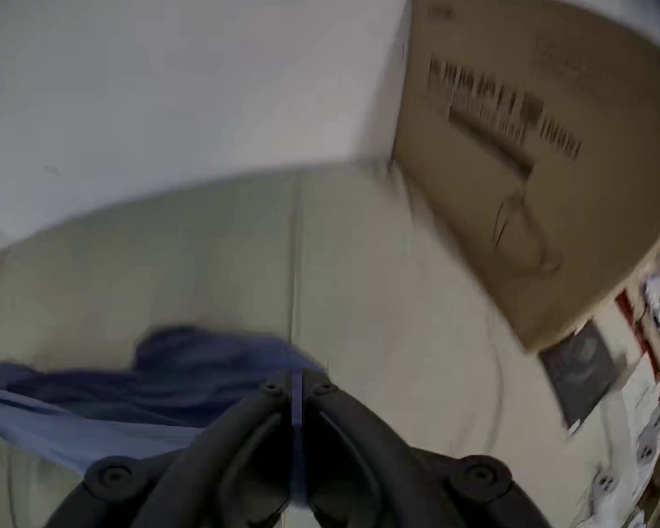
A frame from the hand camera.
Prompt: Tell me how far into the scene the point at (489, 205) sits, measured from the camera. (in m) Digits only.
Response: 0.384

Prompt: Tell me how far into the scene the point at (75, 345) sits, measured from the camera. (in m) Digits only.
Response: 0.244

Prompt: Tell me how far into the scene the point at (110, 196) sits, measured from the camera. (in m) Digits only.
Response: 0.465

Prompt: Tell me how far into the scene the point at (336, 81) sits, measured from the camera. (in m) Digits only.
Response: 0.490

Prompt: Tell me how far into the scene the point at (130, 162) sits, measured from the camera. (in m) Digits only.
Response: 0.460

